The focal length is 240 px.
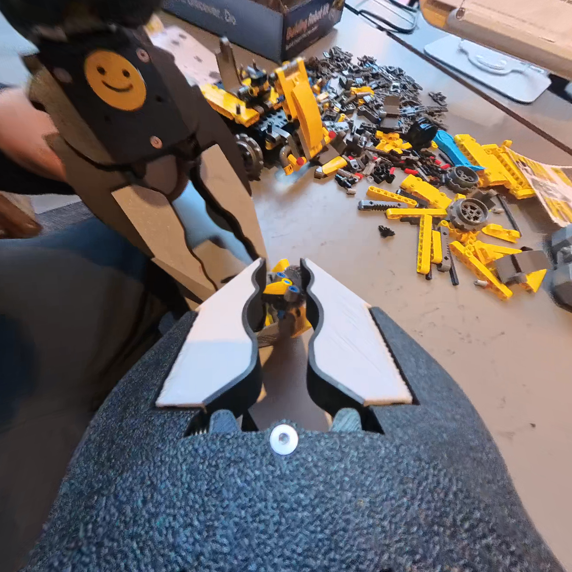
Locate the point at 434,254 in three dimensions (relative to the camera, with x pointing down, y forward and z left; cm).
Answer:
(-3.1, 23.7, -14.7)

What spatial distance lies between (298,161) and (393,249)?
132 millimetres

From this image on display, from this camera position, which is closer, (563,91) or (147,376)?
(147,376)

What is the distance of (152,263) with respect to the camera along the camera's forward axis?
361 millimetres

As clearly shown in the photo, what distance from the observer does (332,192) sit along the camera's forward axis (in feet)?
0.884

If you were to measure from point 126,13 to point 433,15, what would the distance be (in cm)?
53.7

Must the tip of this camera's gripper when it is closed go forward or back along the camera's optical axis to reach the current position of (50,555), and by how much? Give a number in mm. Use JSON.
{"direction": "back", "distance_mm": 113}

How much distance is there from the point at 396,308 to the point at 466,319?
0.065 m

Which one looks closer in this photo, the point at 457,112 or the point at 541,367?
the point at 541,367

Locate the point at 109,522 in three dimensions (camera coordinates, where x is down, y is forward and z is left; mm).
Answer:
(40, 41, 30)

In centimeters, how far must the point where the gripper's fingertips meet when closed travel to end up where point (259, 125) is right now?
18.9

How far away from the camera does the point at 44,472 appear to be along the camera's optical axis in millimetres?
204

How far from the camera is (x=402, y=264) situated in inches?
9.29

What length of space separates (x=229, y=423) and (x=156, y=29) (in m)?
0.547

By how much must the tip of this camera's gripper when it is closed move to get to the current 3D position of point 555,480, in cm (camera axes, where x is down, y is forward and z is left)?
(15.0, 1.5, -18.8)

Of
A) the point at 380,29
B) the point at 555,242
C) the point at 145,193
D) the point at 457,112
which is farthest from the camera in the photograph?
the point at 380,29

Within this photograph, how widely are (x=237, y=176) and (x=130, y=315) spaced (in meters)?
0.261

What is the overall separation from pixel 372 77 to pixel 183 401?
1.690 feet

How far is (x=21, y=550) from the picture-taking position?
7.09 inches

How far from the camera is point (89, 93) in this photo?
119 millimetres

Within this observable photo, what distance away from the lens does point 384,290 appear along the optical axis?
22.1 centimetres

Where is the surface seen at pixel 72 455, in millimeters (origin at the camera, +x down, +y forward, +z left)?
(152, 215, 191)

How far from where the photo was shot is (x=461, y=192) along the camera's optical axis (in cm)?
29.0

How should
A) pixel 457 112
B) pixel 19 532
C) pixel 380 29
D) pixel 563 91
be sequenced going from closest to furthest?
pixel 19 532 → pixel 457 112 → pixel 380 29 → pixel 563 91

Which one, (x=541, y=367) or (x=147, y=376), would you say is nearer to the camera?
(x=147, y=376)

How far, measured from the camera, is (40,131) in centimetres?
14.7

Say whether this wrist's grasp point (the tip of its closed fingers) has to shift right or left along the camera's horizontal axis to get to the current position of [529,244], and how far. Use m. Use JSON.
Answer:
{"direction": "right", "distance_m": 0.274}
